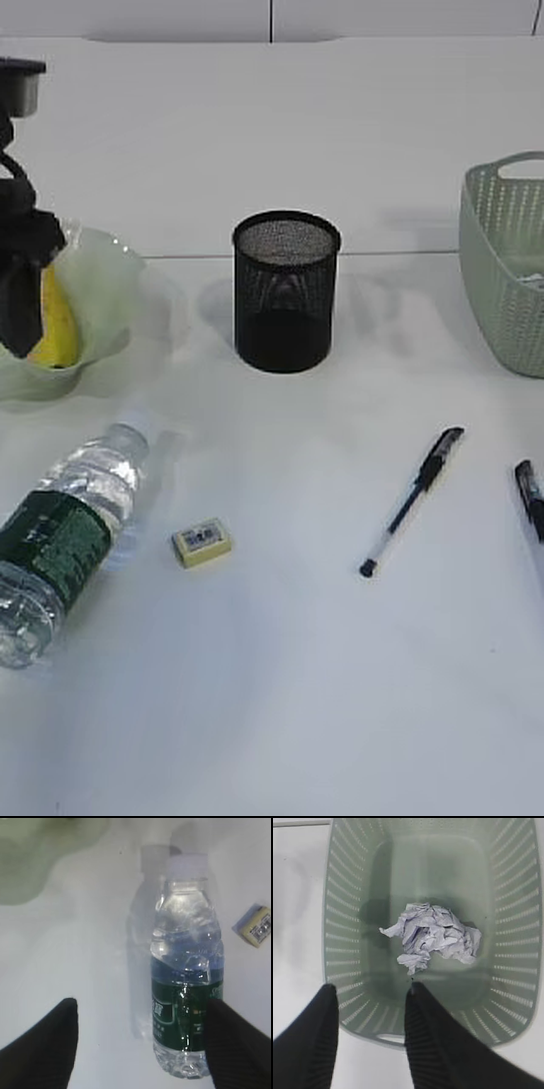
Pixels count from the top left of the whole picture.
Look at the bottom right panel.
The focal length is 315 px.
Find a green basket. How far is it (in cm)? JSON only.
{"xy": [358, 912], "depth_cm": 32.0}
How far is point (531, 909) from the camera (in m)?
0.235
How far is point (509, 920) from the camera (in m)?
0.275
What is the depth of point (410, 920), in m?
0.284
